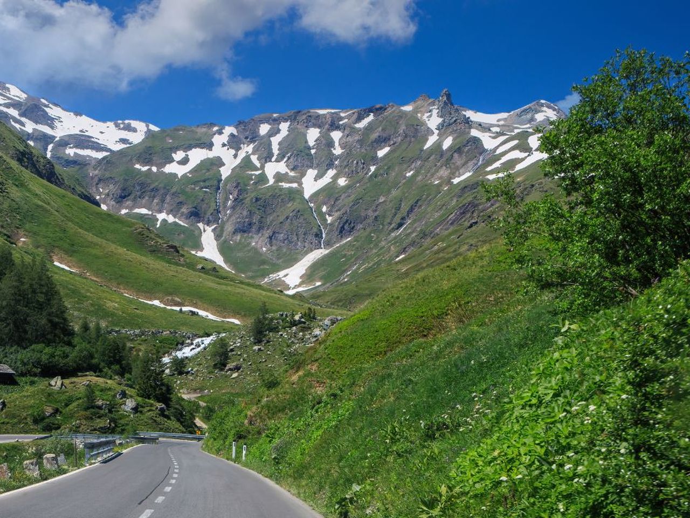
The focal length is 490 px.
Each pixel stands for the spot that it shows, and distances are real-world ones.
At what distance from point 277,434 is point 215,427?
19740mm

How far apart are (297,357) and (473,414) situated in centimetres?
2834

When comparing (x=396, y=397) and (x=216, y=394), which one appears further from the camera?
(x=216, y=394)

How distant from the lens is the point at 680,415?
19.0 ft

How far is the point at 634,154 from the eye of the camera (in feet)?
37.4

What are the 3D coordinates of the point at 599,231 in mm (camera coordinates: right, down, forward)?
(6113, -668, 11805)

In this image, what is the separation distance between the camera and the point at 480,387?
44.4ft

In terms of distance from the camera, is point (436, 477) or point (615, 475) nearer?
point (615, 475)

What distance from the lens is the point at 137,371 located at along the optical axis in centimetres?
7762

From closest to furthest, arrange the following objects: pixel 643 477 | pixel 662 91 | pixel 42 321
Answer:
pixel 643 477 < pixel 662 91 < pixel 42 321

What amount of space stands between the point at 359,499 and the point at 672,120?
13.0m

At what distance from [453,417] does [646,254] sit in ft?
20.1

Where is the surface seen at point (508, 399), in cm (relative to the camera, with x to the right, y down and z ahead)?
(340, 291, 1022)

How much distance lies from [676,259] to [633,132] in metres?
3.27

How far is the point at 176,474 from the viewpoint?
70.0 feet

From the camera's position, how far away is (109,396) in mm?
63469

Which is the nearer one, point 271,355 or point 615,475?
point 615,475

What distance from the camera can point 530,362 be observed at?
1250 cm

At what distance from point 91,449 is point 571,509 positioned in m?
28.9

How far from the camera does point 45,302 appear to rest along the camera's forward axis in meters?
78.4

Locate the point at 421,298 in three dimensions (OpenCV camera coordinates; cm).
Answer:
(515, 262, 3288)

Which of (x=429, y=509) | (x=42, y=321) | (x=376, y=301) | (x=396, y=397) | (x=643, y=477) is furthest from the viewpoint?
(x=42, y=321)

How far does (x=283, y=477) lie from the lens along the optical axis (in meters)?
20.6
